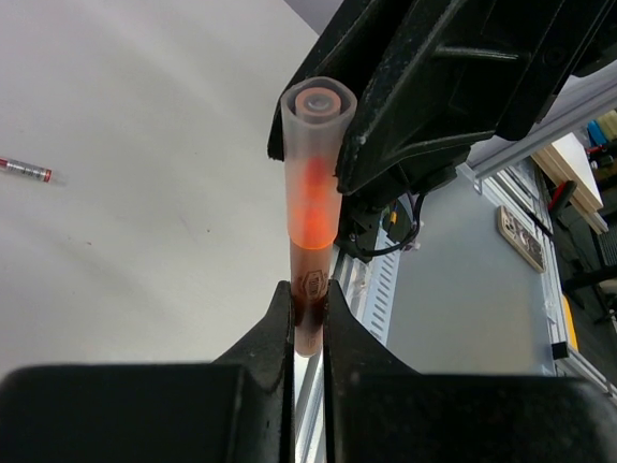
The z-distance from the camera to the spot at column 178, row 310 is 319 millimeters.
The spot at column 530, row 157 and the spot at column 557, row 72 are 1076 millimeters apart.
From where the picture was taken, the spot at column 279, row 75 is about 534 millimeters away.
The segment joining the spot at column 31, row 357 and the spot at column 178, row 310 has a length of 98 millimeters.
Looking through the camera, the spot at column 117, row 352 is about 280 millimeters away.
Taking depth into account, the spot at column 279, row 75 and the spot at column 117, row 352 are 387 millimeters apart.
Seen from the camera, the spot at column 557, row 72 lies at a depth of 124 millimeters.
The spot at column 31, row 357 appears at a camera distance of 249 millimeters.
